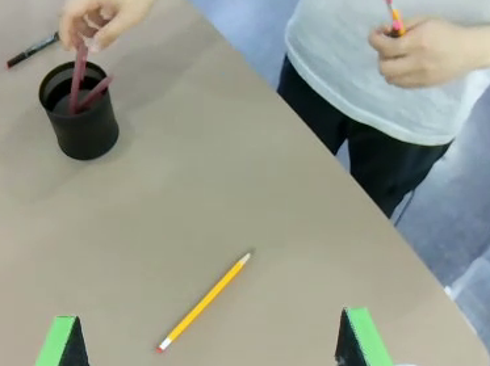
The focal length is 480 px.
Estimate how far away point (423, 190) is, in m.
1.674
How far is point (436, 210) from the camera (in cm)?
164.0
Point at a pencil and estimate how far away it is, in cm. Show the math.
Location: (204, 302)
Edge pixels: (157, 352), (251, 252)
Span in pixels = √((251 − 157)² + (352 − 252)²) = 137 px
Actual span ≈ 15.5 cm
Distance = focal length × actual span / span in pixels = 480 × 15.5 / 137 = 54.3 cm
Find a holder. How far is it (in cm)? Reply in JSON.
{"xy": [82, 116], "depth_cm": 51.9}
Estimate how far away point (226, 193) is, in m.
0.582
